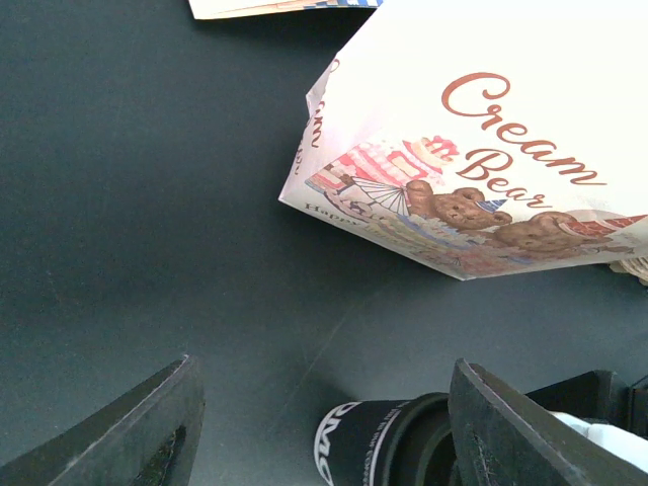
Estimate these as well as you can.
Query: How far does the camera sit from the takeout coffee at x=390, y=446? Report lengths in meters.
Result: 0.202 meters
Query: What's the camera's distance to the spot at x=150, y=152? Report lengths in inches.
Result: 11.6 inches
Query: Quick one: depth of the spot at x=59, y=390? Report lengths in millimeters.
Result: 231 millimeters
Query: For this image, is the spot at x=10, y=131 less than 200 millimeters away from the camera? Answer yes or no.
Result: no
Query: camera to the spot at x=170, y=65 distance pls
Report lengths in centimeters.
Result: 32.2 centimeters
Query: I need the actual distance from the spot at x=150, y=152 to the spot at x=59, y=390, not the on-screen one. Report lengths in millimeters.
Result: 170 millimeters
